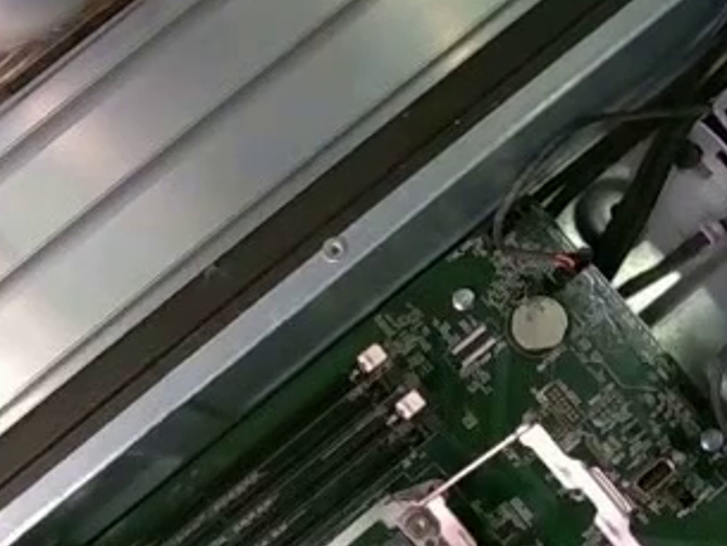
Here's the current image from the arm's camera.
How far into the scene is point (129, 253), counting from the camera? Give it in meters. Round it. roughly 0.37 meters
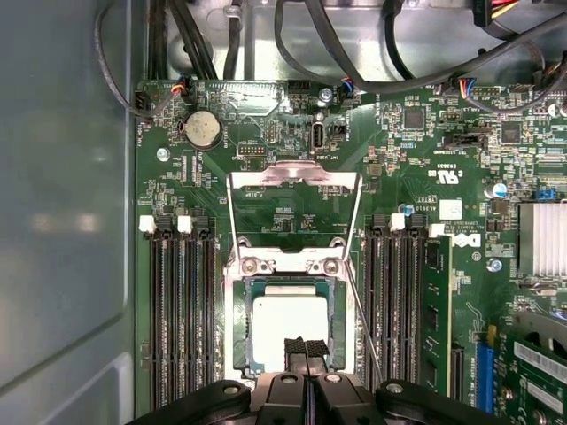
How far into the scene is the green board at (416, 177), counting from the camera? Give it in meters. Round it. roughly 0.21 meters
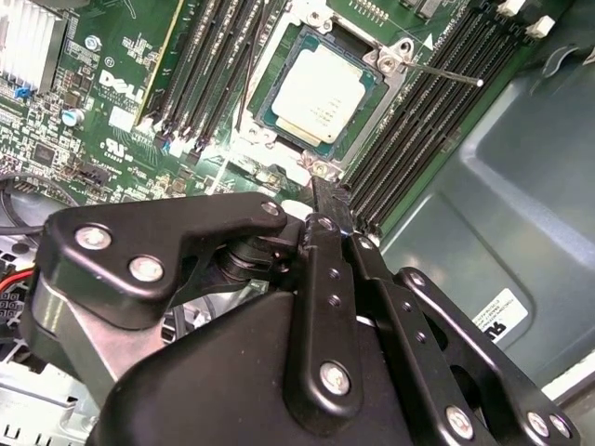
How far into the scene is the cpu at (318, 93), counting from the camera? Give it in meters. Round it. roughly 0.20 meters
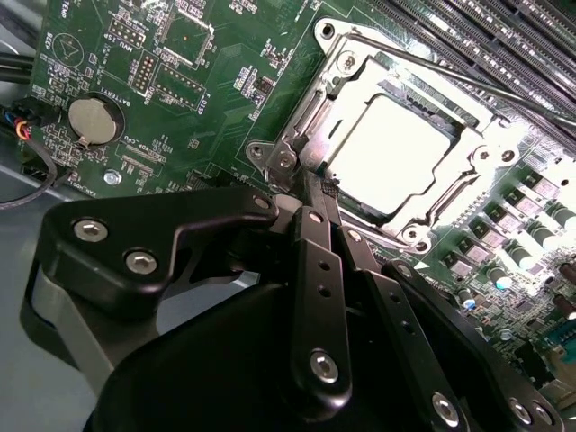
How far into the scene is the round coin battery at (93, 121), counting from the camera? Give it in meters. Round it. roughly 0.15 meters
